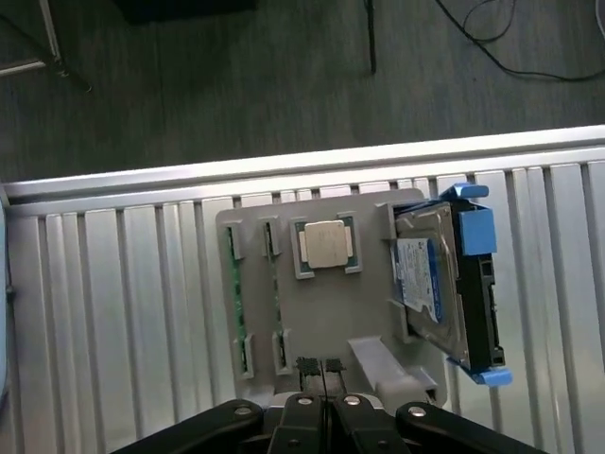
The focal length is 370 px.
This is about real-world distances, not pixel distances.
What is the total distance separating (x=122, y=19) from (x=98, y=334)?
49.27 inches

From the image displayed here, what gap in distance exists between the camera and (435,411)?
0.100m

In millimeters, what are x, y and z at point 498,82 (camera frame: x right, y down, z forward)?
(668, -504, 1250)

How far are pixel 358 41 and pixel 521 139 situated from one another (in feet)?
3.339

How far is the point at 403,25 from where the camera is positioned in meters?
1.250

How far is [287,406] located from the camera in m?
0.101

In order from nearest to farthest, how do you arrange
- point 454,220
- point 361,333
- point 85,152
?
point 454,220 → point 361,333 → point 85,152

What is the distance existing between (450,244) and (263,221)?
176mm

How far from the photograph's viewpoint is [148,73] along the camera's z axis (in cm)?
122.2

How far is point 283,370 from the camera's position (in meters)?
0.343

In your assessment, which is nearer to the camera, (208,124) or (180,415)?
(180,415)

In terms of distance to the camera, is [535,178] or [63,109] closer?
[535,178]

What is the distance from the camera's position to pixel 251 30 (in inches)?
48.67

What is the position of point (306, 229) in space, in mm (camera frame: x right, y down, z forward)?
(5, -2, 355)

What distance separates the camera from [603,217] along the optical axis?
1.253 feet

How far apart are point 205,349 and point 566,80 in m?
1.483

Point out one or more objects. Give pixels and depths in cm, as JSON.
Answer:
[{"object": "processor chip", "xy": [326, 244], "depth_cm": 35.5}, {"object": "gray holder", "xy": [321, 313], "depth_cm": 36.5}]

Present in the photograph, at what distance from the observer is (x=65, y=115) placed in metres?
1.212
